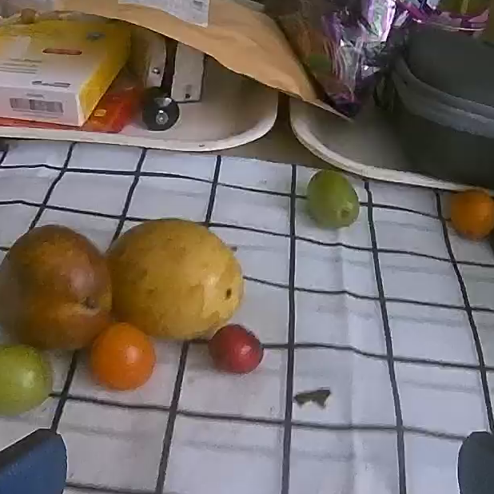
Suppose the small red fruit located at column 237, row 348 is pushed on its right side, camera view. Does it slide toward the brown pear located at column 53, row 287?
Yes.

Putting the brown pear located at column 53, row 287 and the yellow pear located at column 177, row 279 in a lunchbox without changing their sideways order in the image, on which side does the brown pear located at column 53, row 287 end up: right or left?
Left.

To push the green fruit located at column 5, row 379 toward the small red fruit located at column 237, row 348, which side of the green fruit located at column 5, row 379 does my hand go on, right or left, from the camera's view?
Left.

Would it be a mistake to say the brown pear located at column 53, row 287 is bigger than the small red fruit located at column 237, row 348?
No.

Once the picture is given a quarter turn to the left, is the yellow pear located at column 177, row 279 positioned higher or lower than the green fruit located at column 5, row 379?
Higher.

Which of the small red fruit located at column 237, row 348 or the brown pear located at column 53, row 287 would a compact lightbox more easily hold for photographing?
The small red fruit.

